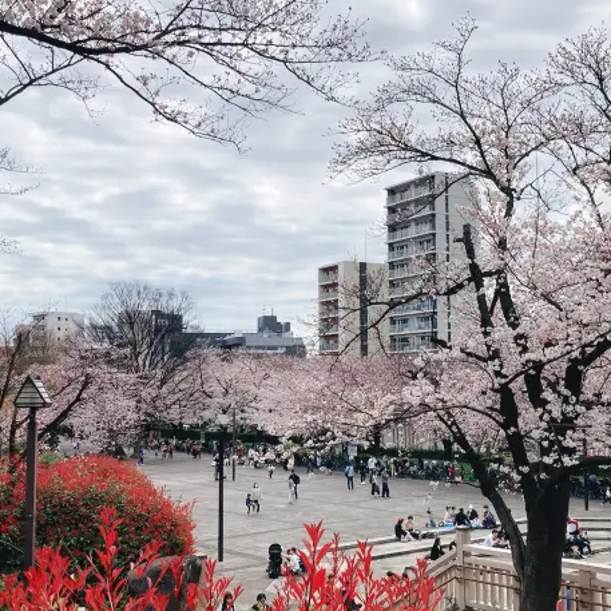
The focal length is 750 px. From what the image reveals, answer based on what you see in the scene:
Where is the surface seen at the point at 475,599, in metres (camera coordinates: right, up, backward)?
(3.57, -6.20, -15.56)

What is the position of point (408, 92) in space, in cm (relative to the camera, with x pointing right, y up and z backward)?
(180, 371, -1309)

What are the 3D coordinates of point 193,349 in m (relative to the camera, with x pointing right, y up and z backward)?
(-10.10, -4.00, -68.45)

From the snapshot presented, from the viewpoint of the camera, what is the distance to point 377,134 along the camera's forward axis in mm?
13103

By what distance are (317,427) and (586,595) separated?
5886 mm

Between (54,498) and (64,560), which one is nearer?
(64,560)

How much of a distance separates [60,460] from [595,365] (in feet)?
40.0

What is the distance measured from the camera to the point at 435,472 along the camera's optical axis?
1783 inches

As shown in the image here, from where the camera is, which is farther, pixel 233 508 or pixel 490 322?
pixel 233 508

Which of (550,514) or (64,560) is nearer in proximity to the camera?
(64,560)

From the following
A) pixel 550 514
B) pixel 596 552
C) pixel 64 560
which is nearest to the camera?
pixel 64 560

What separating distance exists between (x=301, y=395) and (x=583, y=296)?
3990cm

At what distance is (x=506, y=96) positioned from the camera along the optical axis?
12.9 metres

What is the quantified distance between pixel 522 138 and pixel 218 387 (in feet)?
194

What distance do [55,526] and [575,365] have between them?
8.13 metres

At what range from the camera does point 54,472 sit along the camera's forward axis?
1257 centimetres

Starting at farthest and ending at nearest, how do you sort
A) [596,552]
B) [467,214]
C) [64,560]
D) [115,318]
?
[115,318] → [596,552] → [467,214] → [64,560]

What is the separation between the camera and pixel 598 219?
12.2 m

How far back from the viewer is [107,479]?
1225cm

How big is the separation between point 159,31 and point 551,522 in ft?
32.4

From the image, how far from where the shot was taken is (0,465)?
1403 cm

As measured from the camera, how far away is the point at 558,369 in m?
13.3

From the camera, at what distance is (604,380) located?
546 inches
